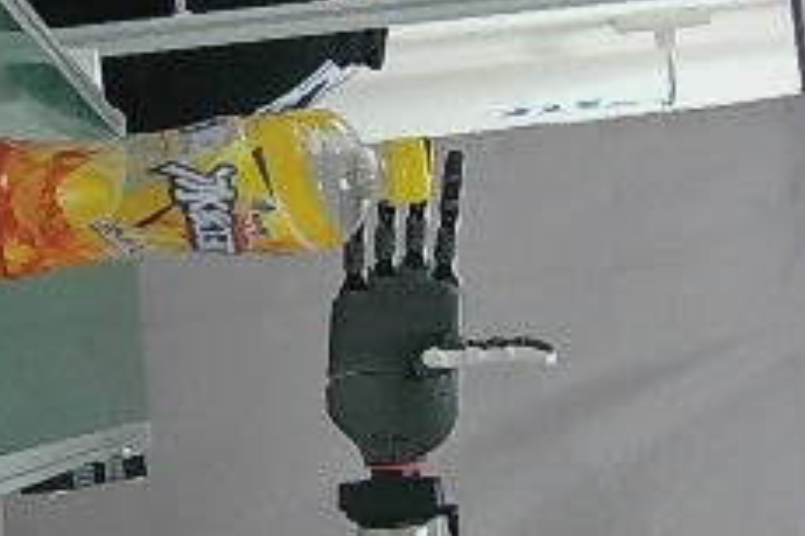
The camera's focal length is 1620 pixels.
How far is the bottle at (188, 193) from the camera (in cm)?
77.0
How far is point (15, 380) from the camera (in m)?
0.856
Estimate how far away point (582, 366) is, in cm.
168.5
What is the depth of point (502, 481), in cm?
168.3
